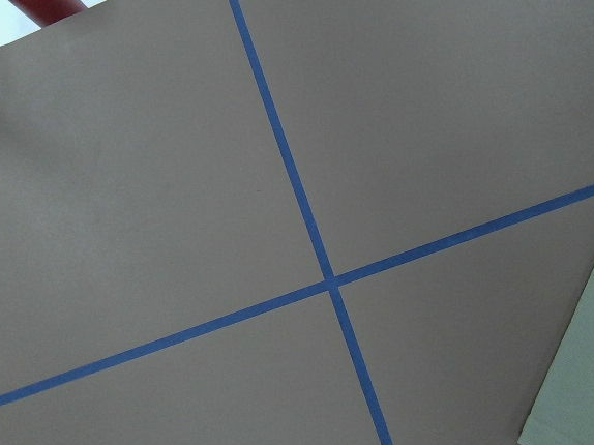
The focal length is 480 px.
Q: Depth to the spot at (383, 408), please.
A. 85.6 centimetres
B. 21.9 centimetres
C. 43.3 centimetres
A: C.
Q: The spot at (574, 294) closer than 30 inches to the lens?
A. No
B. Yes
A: B.
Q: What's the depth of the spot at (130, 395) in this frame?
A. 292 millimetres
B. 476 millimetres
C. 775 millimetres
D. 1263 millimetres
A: B.
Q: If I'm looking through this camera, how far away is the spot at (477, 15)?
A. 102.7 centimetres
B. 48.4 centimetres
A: B.
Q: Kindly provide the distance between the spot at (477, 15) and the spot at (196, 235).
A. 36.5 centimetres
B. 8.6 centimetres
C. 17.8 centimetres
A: A.
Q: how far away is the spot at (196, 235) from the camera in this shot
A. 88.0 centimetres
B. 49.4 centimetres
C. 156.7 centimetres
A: B.
